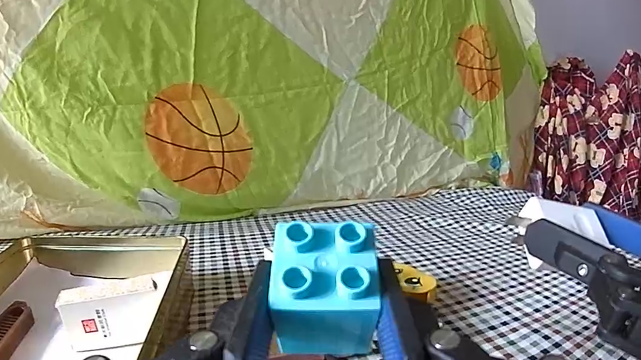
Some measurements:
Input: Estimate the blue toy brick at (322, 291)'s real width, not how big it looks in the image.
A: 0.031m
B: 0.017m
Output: A
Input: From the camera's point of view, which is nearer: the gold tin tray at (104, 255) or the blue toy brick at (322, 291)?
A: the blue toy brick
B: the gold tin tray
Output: A
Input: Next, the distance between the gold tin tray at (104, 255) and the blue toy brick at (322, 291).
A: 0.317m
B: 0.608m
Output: A
